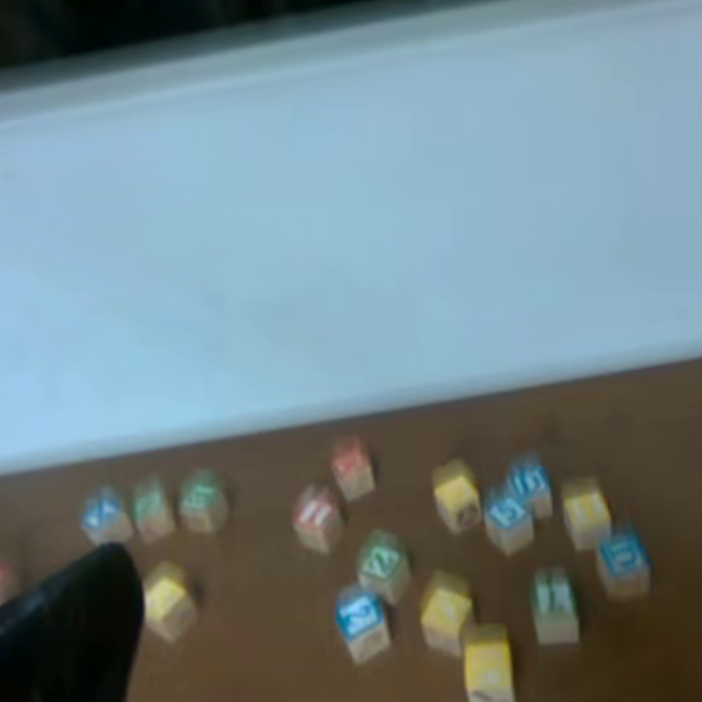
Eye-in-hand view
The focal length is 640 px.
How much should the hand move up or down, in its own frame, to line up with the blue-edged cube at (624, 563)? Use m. 0.275 metres down
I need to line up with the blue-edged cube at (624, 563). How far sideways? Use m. 0.136 metres to the right
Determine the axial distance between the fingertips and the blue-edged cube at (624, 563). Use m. roughly 0.295 metres
